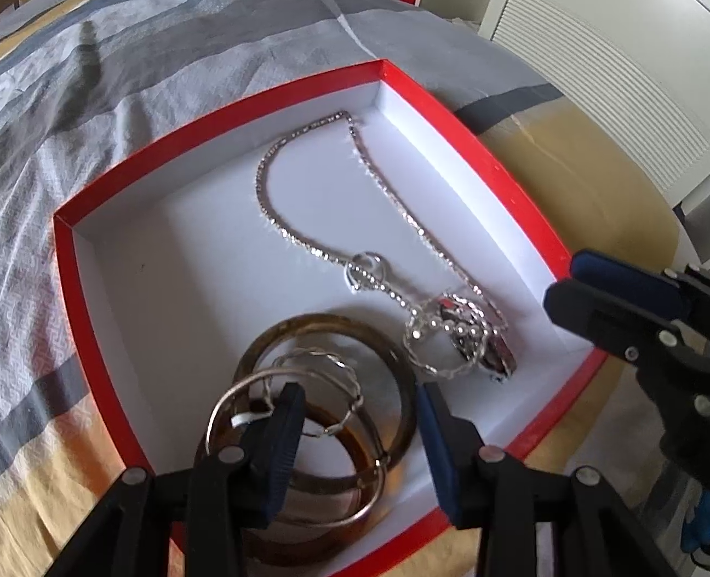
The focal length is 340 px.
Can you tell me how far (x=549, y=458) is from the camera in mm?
127

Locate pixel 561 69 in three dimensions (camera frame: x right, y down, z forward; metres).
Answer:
(0.573, -0.627, 0.663)

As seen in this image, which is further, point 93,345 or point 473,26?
point 473,26

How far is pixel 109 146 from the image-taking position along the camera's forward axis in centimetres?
17.0

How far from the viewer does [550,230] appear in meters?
0.140

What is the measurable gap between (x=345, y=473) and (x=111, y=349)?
117mm

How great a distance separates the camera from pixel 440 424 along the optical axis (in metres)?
0.089

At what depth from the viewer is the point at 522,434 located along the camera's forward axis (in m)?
0.120

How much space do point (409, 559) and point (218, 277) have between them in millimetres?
155

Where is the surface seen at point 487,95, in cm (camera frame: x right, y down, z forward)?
(10.4, -15.4, 22.1)

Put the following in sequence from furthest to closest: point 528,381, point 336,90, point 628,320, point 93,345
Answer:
point 336,90
point 528,381
point 93,345
point 628,320

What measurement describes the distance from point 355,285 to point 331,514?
0.104m

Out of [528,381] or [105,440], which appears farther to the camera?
[528,381]

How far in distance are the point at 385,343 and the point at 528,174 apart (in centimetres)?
15.2

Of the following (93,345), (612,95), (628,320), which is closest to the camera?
(628,320)

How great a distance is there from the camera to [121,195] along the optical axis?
139mm

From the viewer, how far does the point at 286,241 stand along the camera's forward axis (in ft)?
0.527

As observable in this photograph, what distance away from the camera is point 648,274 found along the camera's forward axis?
97 mm

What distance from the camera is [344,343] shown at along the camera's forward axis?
14.6cm

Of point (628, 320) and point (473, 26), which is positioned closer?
point (628, 320)

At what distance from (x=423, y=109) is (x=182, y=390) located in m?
0.189

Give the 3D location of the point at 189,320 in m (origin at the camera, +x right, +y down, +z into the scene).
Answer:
(-0.076, 0.014, 0.141)

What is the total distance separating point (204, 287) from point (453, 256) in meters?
0.124
